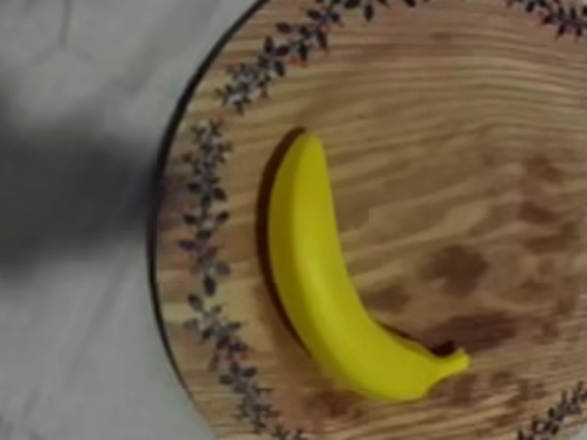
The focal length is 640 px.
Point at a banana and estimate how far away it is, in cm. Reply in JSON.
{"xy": [321, 280], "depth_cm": 30.2}
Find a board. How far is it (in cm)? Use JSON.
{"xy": [478, 181], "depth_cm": 34.0}
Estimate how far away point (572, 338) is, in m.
0.376
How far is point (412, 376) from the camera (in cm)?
32.9
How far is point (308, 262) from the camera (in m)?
0.300
